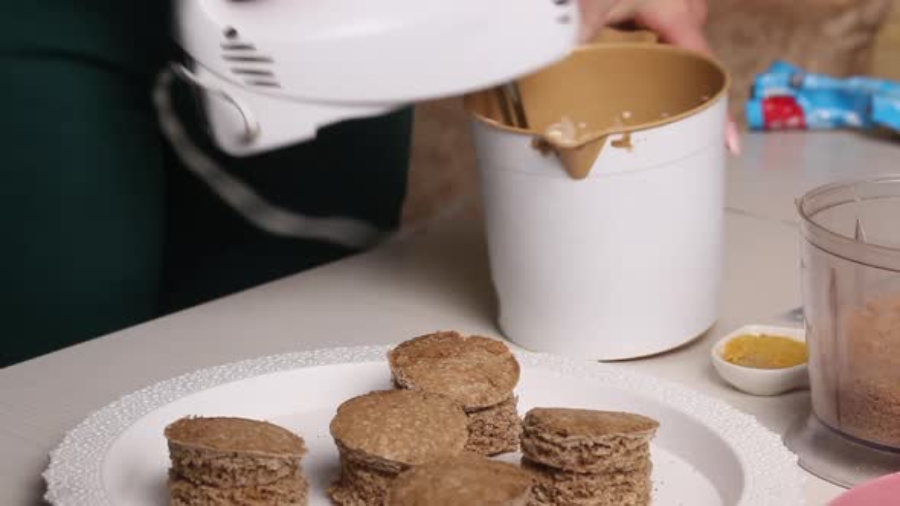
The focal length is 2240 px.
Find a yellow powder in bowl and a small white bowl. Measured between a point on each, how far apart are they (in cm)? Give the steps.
Yellow powder in bowl: pixel (765, 351), depth ≈ 139.1 cm
Small white bowl: pixel (761, 375), depth ≈ 135.2 cm
Offset across the image ≈ 1.5 cm
Depth offset = 139.1 - 135.2 = 3.9 cm
Total distance = √(offset across the image² + depth offset²) = √(1.5² + 3.9²) = 4.2 cm
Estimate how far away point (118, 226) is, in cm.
164.4
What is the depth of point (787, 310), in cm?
148.3
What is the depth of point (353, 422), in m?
1.24
